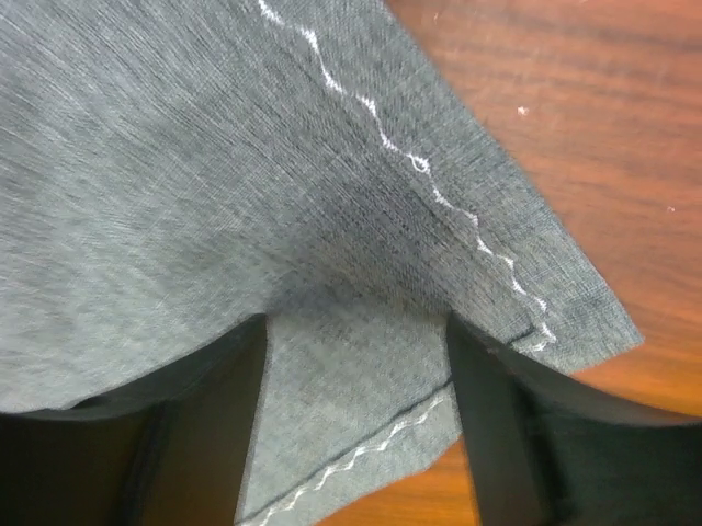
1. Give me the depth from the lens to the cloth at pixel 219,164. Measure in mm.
around 134 millimeters
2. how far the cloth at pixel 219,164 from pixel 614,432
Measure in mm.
around 123 millimeters
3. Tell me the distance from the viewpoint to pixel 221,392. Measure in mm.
around 98 millimeters
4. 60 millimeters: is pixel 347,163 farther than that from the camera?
yes
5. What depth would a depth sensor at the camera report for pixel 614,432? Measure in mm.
around 51 millimeters
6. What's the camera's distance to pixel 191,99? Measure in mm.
around 124 millimeters
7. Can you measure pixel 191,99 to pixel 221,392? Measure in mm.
around 84 millimeters
